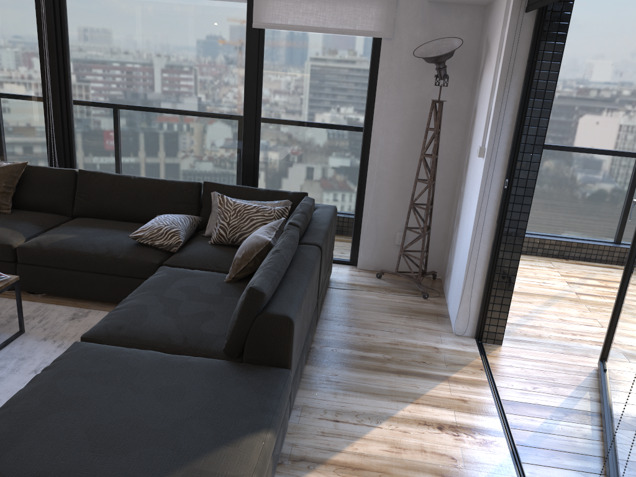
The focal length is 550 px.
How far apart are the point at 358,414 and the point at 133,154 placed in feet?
9.92

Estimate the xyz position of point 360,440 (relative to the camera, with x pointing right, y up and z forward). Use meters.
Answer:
(0.19, -0.88, 2.50)

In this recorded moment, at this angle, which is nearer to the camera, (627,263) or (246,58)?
(627,263)

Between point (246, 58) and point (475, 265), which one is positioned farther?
point (246, 58)

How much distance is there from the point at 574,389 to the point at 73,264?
10.2 ft

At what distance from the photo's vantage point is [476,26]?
3.88 metres

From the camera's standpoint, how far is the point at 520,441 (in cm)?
263

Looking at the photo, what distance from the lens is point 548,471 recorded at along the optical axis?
2452 mm

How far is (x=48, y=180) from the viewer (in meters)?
4.13

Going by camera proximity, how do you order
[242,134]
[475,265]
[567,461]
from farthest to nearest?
[242,134], [475,265], [567,461]

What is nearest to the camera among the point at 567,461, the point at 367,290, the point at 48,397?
the point at 48,397

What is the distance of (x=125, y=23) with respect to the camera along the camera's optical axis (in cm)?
426

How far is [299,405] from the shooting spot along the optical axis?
2.71m

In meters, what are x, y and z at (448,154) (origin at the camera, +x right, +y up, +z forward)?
(0.99, 0.70, 4.18)

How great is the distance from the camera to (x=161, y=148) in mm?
4533

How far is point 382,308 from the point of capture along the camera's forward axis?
3.85 m

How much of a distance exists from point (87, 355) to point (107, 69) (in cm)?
287

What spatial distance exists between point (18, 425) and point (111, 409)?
292mm

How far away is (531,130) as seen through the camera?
3.11 meters

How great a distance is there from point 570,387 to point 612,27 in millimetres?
38826

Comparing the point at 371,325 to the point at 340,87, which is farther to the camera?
the point at 340,87

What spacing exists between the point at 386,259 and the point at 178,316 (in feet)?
7.25

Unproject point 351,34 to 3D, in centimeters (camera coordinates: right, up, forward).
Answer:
(24, 154, 398)
